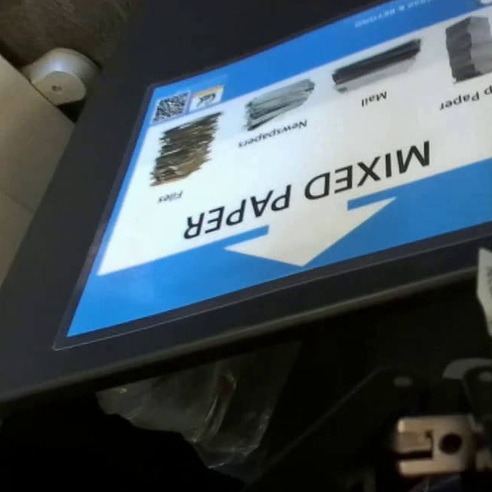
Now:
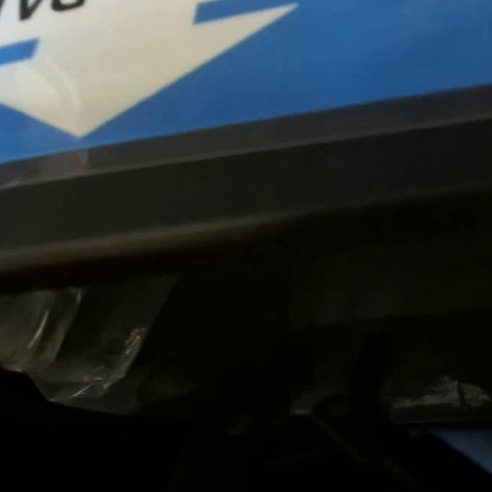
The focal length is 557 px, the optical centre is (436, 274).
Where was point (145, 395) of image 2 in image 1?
[266, 467]
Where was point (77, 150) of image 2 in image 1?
[302, 272]
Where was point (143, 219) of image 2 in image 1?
[339, 297]
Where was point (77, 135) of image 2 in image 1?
[301, 265]
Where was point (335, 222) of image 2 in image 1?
[427, 287]
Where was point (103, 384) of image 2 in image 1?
[244, 453]
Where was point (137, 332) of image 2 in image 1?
[265, 413]
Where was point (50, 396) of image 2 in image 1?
[209, 464]
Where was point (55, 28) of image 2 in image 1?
[276, 219]
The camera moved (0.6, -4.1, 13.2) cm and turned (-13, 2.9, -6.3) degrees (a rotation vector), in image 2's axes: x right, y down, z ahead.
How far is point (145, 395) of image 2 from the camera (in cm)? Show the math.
In image 1: (266, 467)
Lens distortion: small
With the camera's turn undone = (266, 467) rotated by (13, -2.9, 6.3) degrees = (231, 316)
Disparity in x = 231 − 145 = 86 px
Pixels from centre = 231 − 436 = -205 px
Depth = (focal length × move right − pixels from centre × move ahead) / disparity = (557 × 0.6 − (-205) × 13.2) / 86 = (334.2 − (-2706)) / 86 = 3040.2 / 86 = 35.4 cm
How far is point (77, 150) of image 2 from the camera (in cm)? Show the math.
In image 1: (302, 272)
Lens distortion: small
With the camera's turn undone = (302, 272) rotated by (13, -2.9, 6.3) degrees = (275, 125)
Disparity in x = 275 − 77 = 198 px
Pixels from centre = 275 − 436 = -161 px
Depth = (focal length × move right − pixels from centre × move ahead) / disparity = (557 × 0.6 − (-161) × 13.2) / 198 = (334.2 − (-2125.2)) / 198 = 2459.4 / 198 = 12.4 cm
